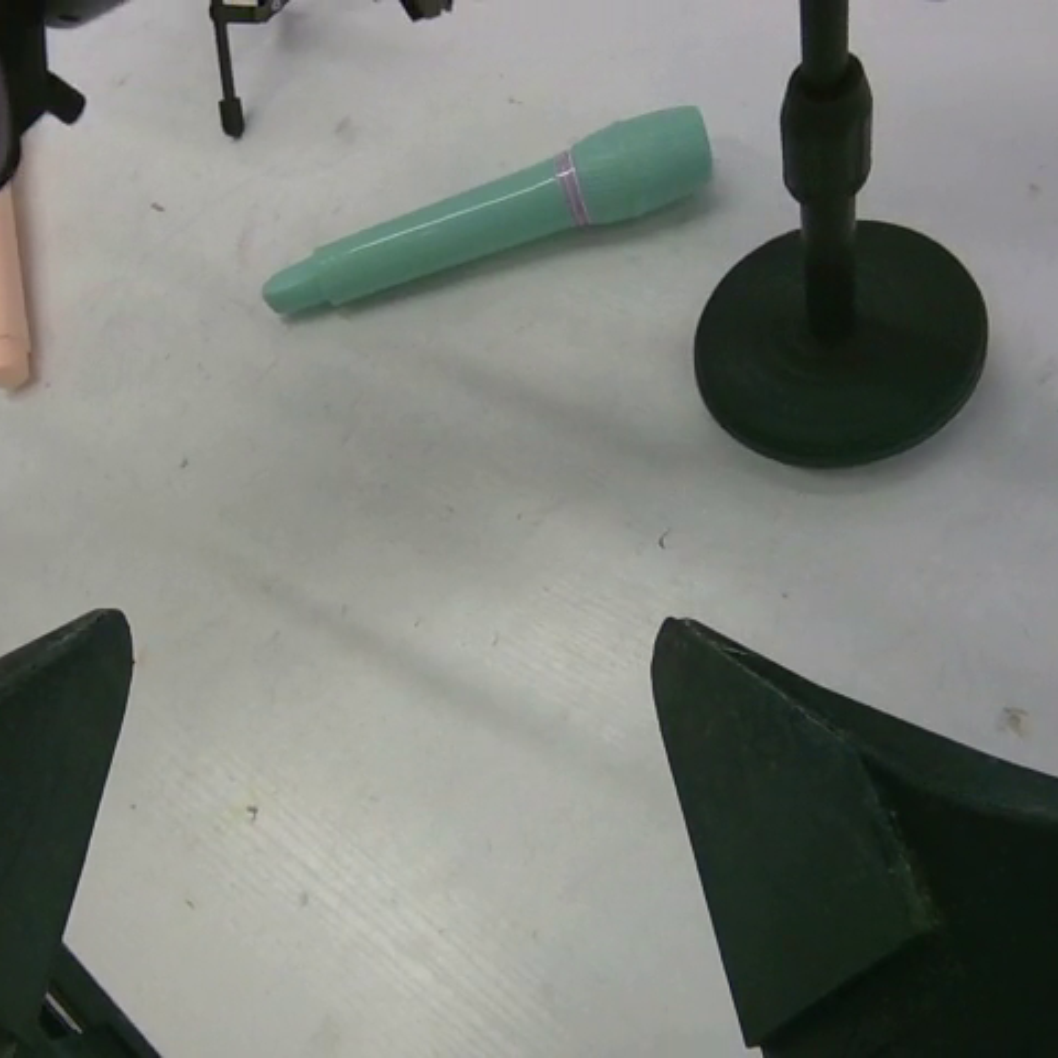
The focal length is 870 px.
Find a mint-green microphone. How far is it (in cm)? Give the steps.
Position in the image: (644, 164)
Edges: (284, 315), (706, 136)
Apparent size = √((706 − 284)² + (315 − 136)²) = 458 px
Real size ≈ 22.9 cm
Distance from the camera = focal length × real size ÷ apparent size = 870 × 22.9 ÷ 458 = 43.5 cm
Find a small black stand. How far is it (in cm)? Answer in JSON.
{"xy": [840, 340], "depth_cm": 36.4}
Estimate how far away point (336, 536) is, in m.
0.433
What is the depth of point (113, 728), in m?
0.140
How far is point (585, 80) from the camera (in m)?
0.472
